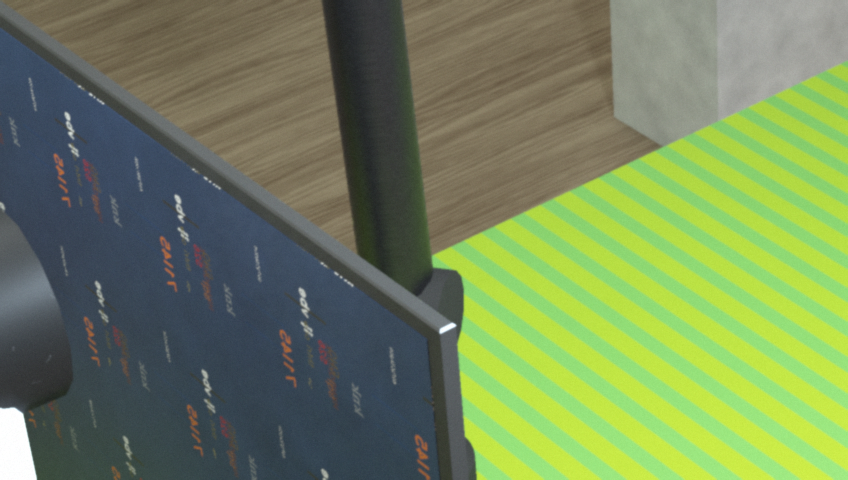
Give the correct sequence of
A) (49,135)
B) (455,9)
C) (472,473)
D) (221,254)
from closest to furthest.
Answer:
(221,254)
(49,135)
(472,473)
(455,9)

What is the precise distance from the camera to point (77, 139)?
1.21 meters

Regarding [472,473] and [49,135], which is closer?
[49,135]

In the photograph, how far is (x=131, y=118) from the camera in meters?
1.15

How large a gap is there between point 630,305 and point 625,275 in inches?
1.52

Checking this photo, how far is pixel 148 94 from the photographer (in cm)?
356.5

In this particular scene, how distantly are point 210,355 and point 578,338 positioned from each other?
0.65 meters

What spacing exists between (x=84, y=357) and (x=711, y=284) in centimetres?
65.2

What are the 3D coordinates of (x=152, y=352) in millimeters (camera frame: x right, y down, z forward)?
(-135, 56, 1240)

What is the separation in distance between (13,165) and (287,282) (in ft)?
0.89

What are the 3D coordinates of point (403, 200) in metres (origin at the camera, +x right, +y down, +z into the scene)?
(-0.012, -0.024, 1.502)

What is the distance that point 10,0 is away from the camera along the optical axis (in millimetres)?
3834

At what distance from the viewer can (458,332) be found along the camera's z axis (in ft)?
5.22

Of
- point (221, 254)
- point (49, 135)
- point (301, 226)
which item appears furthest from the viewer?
point (49, 135)

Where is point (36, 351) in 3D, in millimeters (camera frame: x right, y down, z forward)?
(-154, 44, 988)

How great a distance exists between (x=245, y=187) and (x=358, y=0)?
0.35 m

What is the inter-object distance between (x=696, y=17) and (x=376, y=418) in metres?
2.17

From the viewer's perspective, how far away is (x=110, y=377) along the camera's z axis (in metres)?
1.30

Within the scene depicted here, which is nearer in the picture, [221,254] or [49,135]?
[221,254]

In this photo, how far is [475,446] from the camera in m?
1.70

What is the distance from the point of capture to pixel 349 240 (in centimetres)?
321.6

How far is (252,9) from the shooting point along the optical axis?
3.75 meters

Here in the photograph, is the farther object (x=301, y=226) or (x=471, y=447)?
(x=471, y=447)
